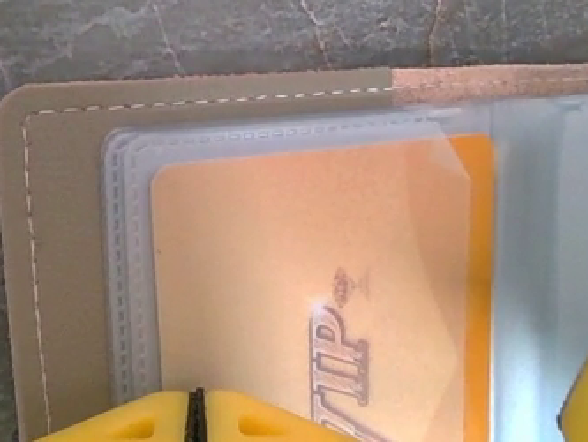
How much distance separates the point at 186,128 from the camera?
0.09 m

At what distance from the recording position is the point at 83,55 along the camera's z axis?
0.289ft

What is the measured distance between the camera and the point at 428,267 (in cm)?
11.4

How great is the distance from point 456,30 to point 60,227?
72 millimetres

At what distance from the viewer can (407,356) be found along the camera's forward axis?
0.376 ft

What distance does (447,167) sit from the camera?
11.2 centimetres

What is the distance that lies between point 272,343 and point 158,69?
0.04 m

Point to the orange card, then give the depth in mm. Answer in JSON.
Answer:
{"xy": [318, 273], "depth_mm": 104}

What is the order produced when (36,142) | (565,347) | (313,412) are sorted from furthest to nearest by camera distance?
1. (565,347)
2. (313,412)
3. (36,142)

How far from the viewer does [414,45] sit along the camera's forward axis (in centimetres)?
11.4

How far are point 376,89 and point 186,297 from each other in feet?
0.14

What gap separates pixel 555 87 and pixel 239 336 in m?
0.07

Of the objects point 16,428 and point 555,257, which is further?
point 555,257

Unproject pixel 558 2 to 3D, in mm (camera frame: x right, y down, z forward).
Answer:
(46, -38, 127)

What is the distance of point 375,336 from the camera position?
11.1 cm

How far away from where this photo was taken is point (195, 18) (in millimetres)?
95

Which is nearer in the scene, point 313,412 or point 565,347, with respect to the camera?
point 313,412

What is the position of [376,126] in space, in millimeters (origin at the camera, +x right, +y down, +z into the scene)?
(12, -14, 105)
